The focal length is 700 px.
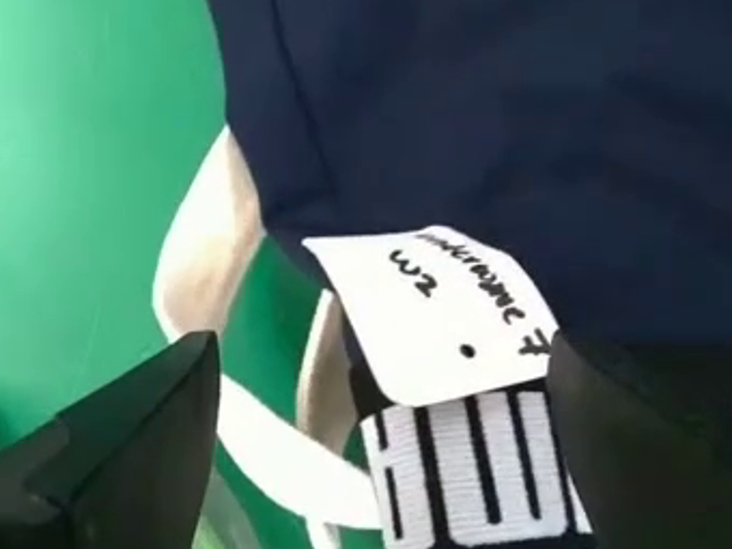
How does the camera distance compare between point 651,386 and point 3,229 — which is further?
point 3,229

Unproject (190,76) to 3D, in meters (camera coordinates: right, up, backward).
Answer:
(-0.043, 0.048, -0.166)

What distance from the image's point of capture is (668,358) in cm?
15.0

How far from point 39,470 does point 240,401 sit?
0.078 meters

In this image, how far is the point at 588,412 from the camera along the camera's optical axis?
0.097 m

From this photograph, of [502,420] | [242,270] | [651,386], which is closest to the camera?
[651,386]

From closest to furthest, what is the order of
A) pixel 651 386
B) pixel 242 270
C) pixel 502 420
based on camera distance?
pixel 651 386
pixel 502 420
pixel 242 270

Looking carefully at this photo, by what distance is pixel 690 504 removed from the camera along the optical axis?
3.01 inches

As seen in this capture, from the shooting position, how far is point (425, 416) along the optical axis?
0.383 feet

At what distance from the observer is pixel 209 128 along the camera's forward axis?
168 millimetres

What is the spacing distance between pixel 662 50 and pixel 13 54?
0.156 metres

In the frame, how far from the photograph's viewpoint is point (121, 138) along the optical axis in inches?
6.82

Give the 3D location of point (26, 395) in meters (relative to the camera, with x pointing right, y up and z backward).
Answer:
(-0.097, -0.035, -0.196)

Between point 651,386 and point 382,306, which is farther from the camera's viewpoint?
point 382,306

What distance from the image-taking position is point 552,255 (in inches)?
6.09

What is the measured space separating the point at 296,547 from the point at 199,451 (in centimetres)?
11.1

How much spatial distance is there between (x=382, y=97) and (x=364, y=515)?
0.286 feet

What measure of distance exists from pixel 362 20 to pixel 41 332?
0.122 meters

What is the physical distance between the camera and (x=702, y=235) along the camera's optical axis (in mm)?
150

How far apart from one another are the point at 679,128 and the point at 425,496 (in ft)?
0.300

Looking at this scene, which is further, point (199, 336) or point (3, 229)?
point (3, 229)

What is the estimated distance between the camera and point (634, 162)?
149 millimetres

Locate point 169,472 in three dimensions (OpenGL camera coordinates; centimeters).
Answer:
(-2.2, -2.2, -7.7)
